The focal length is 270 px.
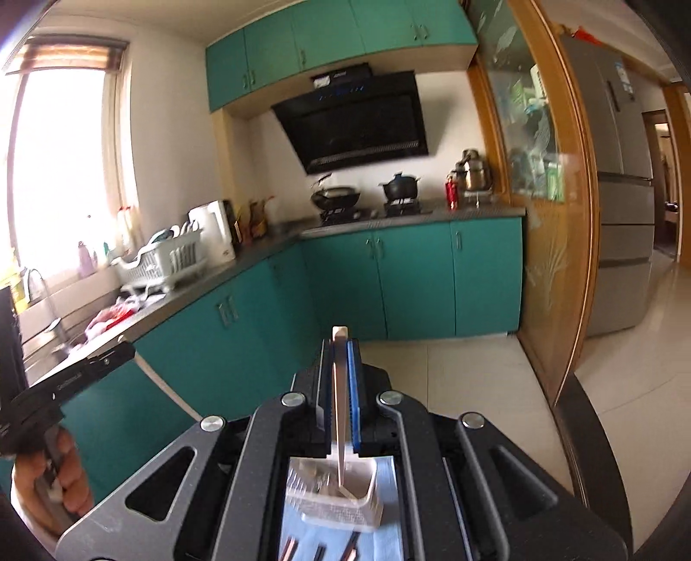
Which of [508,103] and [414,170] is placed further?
[414,170]

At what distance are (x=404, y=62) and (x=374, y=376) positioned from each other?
1.90 meters

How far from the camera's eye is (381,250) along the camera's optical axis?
1.45 meters

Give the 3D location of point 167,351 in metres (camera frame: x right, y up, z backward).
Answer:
(-0.511, -0.209, -0.637)

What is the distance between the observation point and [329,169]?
5.929 ft

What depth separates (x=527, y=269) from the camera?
1.24 meters

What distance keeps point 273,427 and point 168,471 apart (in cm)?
3.5

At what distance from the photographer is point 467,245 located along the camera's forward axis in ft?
4.33

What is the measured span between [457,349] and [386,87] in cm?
162.4

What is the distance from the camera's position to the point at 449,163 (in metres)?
1.65

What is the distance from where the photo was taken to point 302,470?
1.009ft

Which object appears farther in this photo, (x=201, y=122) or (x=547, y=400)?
(x=201, y=122)

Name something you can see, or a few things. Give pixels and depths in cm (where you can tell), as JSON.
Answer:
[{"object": "wooden glass door", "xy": [540, 181]}, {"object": "pale wooden chopstick", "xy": [339, 414]}, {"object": "blue cloth", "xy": [385, 471], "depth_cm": 39.7}]

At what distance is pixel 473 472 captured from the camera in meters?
0.05

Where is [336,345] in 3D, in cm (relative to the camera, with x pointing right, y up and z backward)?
(-0.3, -3.2, -12.8)

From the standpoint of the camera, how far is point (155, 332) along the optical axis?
0.61m

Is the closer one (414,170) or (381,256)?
(381,256)

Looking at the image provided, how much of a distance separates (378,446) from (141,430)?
0.78m
